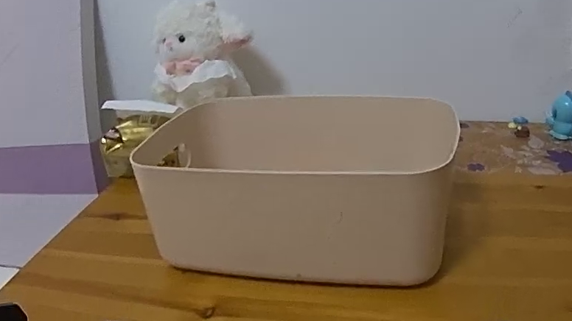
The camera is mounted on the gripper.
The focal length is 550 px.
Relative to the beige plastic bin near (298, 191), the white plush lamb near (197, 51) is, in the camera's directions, 15.9 centimeters left, 21.0 centimeters up and 33.6 centimeters forward.
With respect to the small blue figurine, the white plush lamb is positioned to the left in the frame.
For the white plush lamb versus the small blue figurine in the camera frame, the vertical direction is up.
